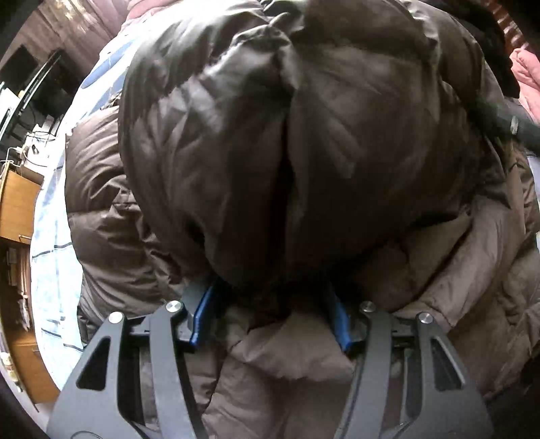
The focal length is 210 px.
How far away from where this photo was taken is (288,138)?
50mm

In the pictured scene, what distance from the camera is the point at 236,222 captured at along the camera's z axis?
0.199 feet

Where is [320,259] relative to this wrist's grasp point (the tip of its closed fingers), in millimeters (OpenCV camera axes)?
(18, -19, -59)

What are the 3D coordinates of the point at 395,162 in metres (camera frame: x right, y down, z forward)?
(0.035, -0.015, 0.049)

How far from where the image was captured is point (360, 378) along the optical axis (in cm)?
4.0

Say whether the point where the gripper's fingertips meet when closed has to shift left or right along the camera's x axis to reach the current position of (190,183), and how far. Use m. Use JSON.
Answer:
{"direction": "left", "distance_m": 0.024}

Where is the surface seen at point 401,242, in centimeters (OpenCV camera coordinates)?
(6.4, 1.3, 8.6)

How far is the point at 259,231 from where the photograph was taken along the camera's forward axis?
6.3cm

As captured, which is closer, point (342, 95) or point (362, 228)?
point (342, 95)

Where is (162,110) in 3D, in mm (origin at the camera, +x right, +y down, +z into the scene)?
(-37, -36, 57)

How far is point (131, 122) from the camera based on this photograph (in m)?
0.066

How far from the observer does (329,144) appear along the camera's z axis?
48mm

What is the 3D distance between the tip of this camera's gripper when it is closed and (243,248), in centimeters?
6.9

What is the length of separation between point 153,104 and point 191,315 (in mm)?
79

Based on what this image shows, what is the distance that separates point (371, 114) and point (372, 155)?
0.035 ft

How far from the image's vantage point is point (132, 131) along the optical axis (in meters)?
0.067

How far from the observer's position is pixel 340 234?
6.5 centimetres

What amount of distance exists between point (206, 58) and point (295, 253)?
72mm

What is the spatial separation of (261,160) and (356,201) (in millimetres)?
30

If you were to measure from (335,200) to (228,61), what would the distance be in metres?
0.049

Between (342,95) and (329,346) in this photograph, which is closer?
(342,95)

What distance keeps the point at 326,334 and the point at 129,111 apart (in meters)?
0.122

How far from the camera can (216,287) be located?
81 mm

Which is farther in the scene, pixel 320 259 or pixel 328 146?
pixel 320 259
